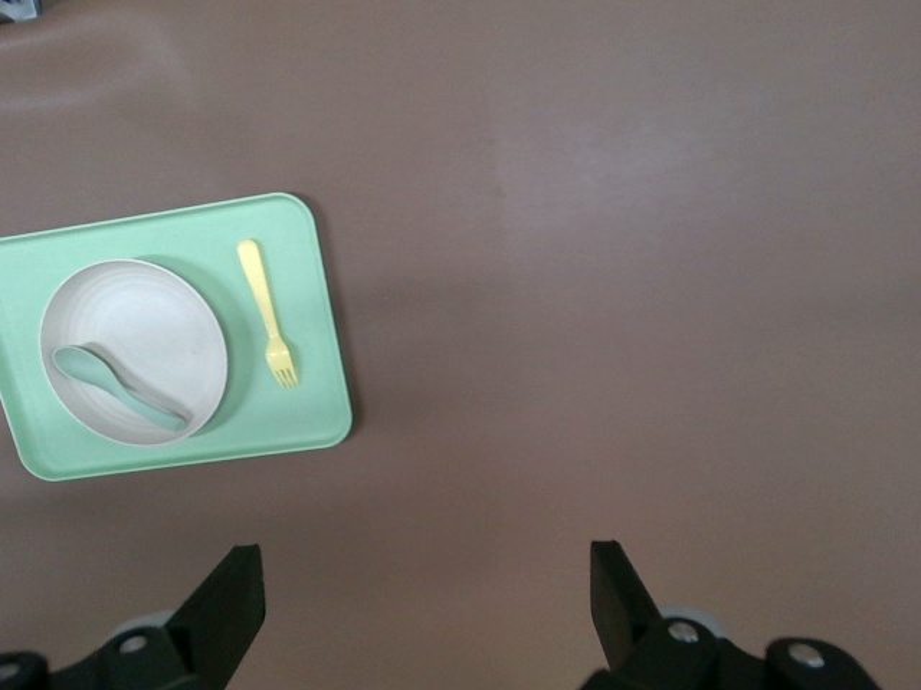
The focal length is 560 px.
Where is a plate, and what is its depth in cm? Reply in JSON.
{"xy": [143, 324], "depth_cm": 58.0}
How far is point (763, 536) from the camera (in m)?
0.600
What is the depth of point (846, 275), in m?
0.538
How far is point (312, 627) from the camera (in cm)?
65.4
